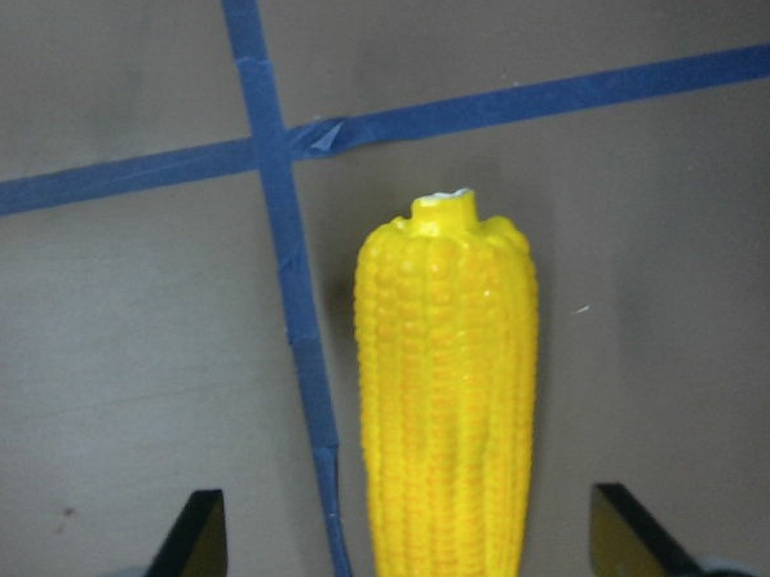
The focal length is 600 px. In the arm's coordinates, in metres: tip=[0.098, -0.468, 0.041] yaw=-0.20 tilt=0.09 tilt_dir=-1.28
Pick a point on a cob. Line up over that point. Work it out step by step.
Cob: at (447, 411)
Spot straight below the gripper: (401, 488)
Error right in the image ≈ 0.012 m
Error up in the image ≈ 0.024 m
Image right, in the arm's axes = (cos(yaw), sin(yaw)) = (cos(-0.20), sin(-0.20)) = (0.980, -0.199)
Image up, in the arm's axes = (-sin(yaw), cos(yaw)) = (0.199, 0.980)
Move = error right × image right + error up × image up = 0.012 × (0.980, -0.199) + 0.024 × (0.199, 0.980) = (0.017, 0.021) m
Goal = tip + move = (0.098, -0.468) + (0.017, 0.021) = (0.115, -0.447) m
Distance to move = √(0.017² + 0.021²) = 0.027 m
Lined up to begin with (within 0.02 m)? 0.027 ≥ 0.02, so no
